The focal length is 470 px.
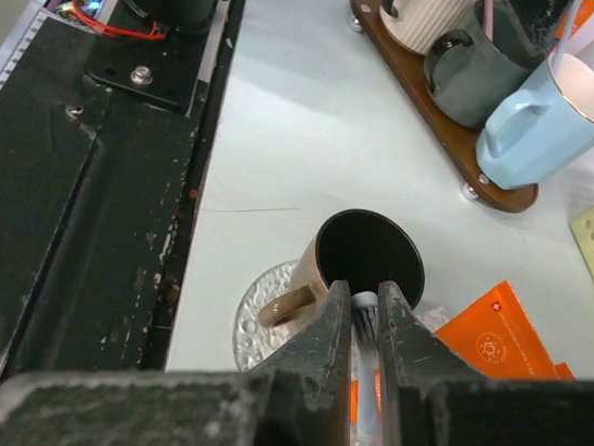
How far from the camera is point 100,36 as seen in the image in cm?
37.2

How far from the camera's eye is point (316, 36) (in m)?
0.487

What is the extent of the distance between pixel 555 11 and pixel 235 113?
0.243 meters

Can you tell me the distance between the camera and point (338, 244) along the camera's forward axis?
281 mm

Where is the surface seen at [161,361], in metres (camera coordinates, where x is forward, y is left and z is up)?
(0.278, 0.075, -0.079)

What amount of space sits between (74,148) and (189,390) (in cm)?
31.9

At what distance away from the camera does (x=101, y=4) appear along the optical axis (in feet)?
1.301

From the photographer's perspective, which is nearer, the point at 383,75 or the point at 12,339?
the point at 12,339

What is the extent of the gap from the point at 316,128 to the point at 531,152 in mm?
187

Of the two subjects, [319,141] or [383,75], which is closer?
[319,141]

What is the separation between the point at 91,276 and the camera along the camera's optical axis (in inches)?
11.21

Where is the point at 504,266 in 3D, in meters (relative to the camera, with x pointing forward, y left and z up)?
(0.417, -0.195, -0.041)

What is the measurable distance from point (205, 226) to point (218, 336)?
7.7 cm

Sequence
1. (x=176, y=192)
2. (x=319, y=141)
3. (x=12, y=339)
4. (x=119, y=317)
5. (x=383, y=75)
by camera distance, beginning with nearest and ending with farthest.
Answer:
(x=12, y=339) < (x=119, y=317) < (x=176, y=192) < (x=319, y=141) < (x=383, y=75)

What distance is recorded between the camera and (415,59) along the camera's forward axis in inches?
19.09

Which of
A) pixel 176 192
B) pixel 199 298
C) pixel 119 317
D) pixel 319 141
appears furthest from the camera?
pixel 319 141

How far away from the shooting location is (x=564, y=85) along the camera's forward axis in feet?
1.294

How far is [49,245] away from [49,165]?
5.5 centimetres

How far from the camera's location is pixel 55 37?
14.17 inches

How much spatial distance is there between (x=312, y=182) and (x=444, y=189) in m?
0.141

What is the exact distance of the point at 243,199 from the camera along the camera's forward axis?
353mm

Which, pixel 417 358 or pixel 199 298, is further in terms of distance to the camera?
pixel 199 298

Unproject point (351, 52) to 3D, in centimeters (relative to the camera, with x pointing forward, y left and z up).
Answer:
(49.4, -5.9, 17.9)
